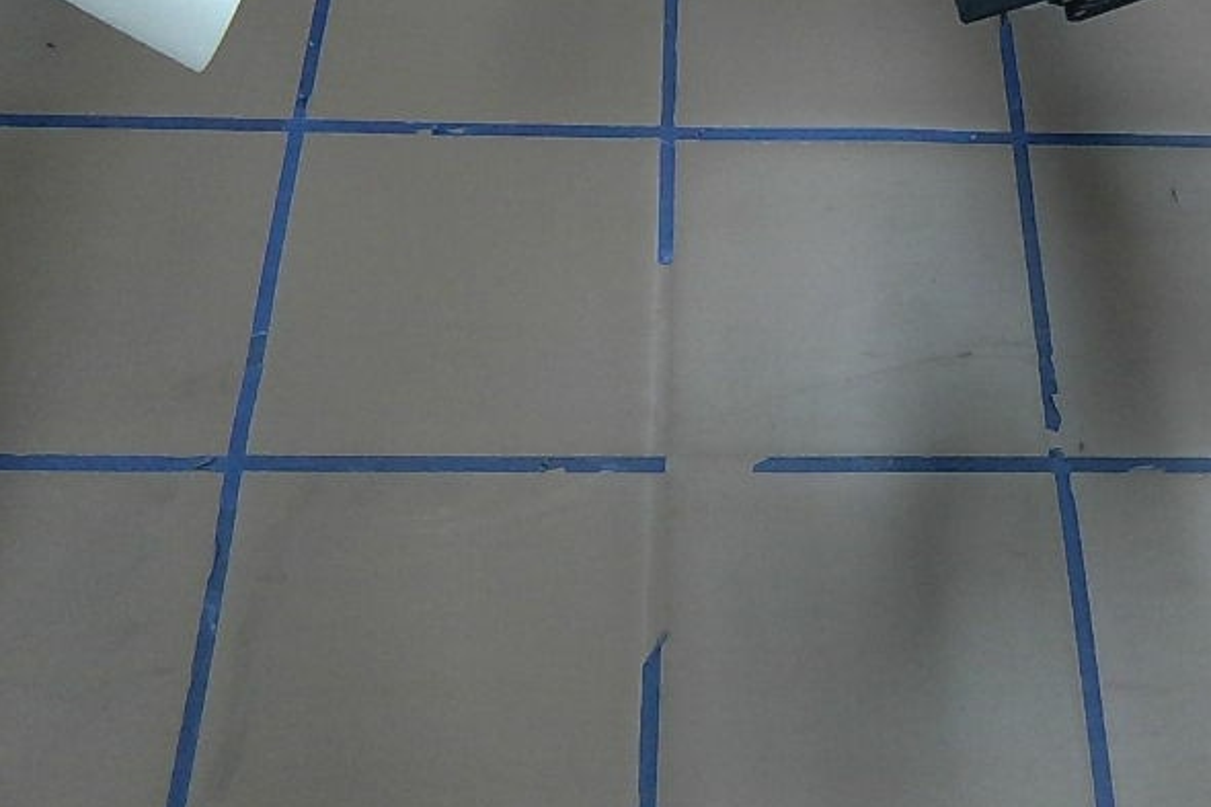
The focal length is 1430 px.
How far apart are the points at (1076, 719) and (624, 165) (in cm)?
44.5
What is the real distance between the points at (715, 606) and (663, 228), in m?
0.253
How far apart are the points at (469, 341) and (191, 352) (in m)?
0.166
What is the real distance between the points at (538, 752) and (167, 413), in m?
0.305
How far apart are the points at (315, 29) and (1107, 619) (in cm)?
65.3
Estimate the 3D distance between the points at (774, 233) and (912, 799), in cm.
35.7
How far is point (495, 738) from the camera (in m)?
0.771
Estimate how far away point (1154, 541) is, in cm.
84.0
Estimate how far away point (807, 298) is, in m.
0.908
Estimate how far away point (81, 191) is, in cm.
92.8
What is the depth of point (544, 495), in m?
0.838
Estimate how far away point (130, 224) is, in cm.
91.1
